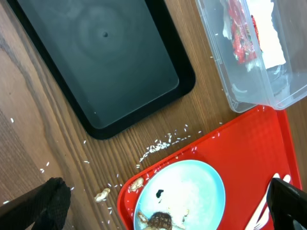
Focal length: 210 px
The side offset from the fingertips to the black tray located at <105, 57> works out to ten centimetres left.
